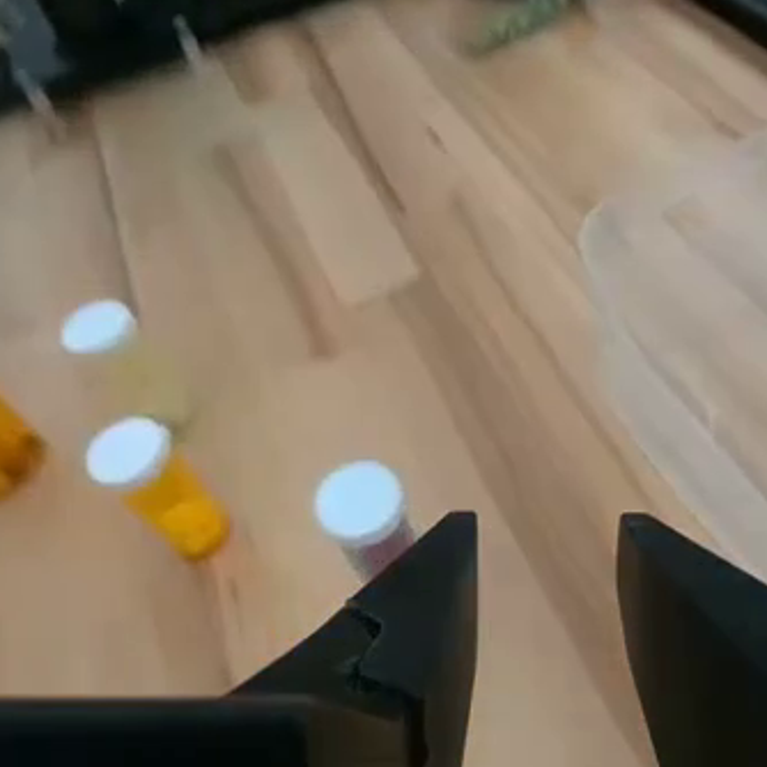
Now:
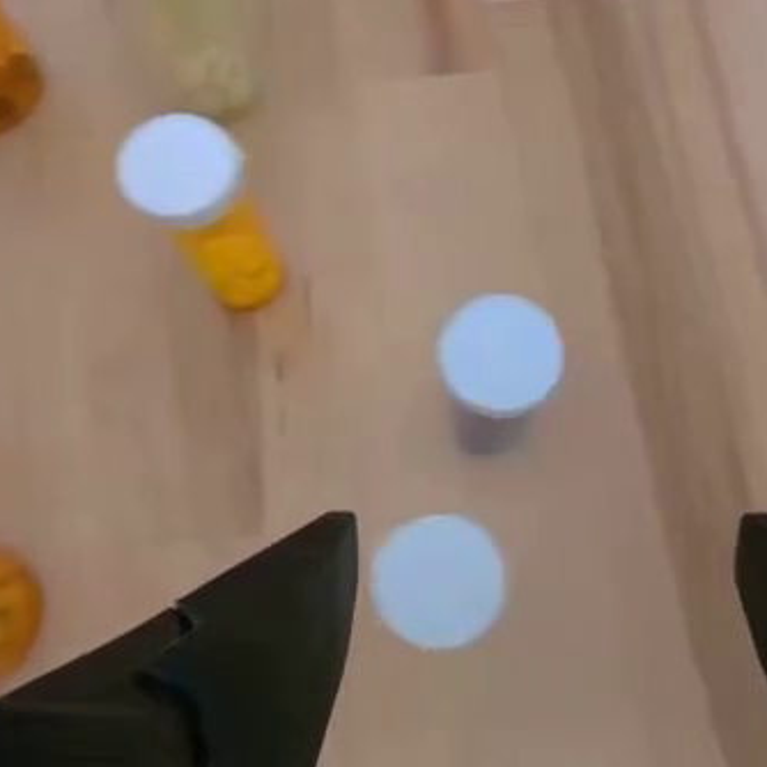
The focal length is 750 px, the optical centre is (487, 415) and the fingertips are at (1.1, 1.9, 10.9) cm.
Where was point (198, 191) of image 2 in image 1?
[140, 459]
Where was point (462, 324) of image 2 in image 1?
[328, 487]
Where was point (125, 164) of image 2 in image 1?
[89, 459]
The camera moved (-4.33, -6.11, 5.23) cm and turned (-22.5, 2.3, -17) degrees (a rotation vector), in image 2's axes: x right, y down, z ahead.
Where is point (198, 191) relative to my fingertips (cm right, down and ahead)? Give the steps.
In image 1: (140, 459)
Lens distortion: small
Corrected for the turn = (140, 459) rotated by (22.5, -2.3, 17) degrees = (120, 33)
Disparity in y = 33 - 191 = -158 px
Pixels from centre = 33 - 415 = -382 px
Depth = (focal length * move down - pixels from centre * move ahead) / disparity = (750 * (-6.11) - (-382) * 5.23) / (-158) = (-4582.5 - (-1997.86)) / (-158) = -2584.64 / (-158) = 16.4 cm
Right of the camera = (x - centre x) * depth / focal length = (198 - 487) * 16.4 / 750 = -6.3 cm
Down from the camera = (y - centre y) * depth / focal length = (191 - 415) * 16.4 / 750 = -4.9 cm
Offset = (right, down, depth) - fingertips = (-6.3, -4.9, 16.4) - (1.1, 1.9, 10.9) = (-7.4, -6.8, 5.5) cm
Would closing now pinch that exact spot? no
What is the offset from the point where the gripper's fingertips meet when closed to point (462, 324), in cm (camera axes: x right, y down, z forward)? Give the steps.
In image 1: (328, 487)
Lens distortion: small
Corrected for the turn = (328, 487) rotated by (22.5, -2.3, 17) degrees = (317, 130)
Disparity in y = 130 - 324 = -194 px
Pixels from centre = 130 - 415 = -285 px
Depth = (focal length * move down - pixels from centre * move ahead) / disparity = (750 * (-6.11) - (-285) * 5.23) / (-194) = (-4582.5 - (-1490.55)) / (-194) = -3091.95 / (-194) = 15.9 cm
Right of the camera = (x - centre x) * depth / focal length = (462 - 487) * 15.9 / 750 = -0.5 cm
Down from the camera = (y - centre y) * depth / focal length = (324 - 415) * 15.9 / 750 = -1.9 cm
Offset = (right, down, depth) - fingertips = (-0.5, -1.9, 15.9) - (1.1, 1.9, 10.9) = (-1.6, -3.8, 5.0) cm
Would closing now pinch that exact spot? no
